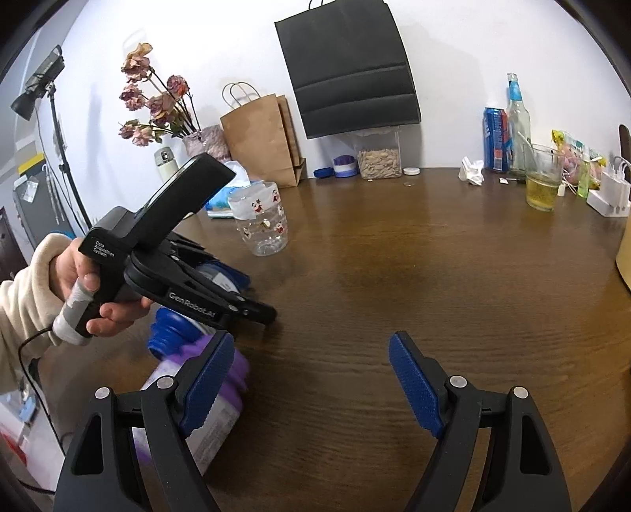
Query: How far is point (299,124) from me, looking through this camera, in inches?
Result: approximately 22.8 inches
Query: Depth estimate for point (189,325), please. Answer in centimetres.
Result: approximately 16.2 centimetres
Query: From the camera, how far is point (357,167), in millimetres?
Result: approximately 582 millimetres
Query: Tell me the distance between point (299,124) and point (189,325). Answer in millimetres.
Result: approximately 603 millimetres
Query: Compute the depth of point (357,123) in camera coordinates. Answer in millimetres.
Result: approximately 423 millimetres
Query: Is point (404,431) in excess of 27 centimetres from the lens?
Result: no
